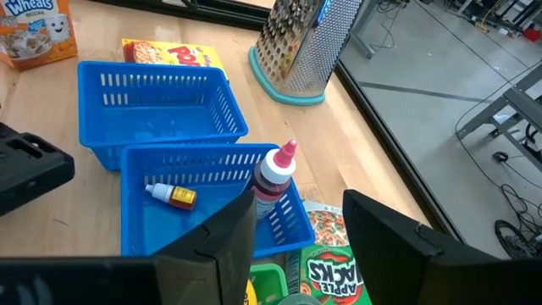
Q: From the camera's view, to which side is the gripper displaced from the small yellow-labelled bottle located at (172,196), right or left? Return JSON.
A: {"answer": "right"}
Q: Would panning the wrist camera slightly right bring the small yellow-labelled bottle located at (172,196) nearer the image centre? Return JSON.
A: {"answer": "no"}
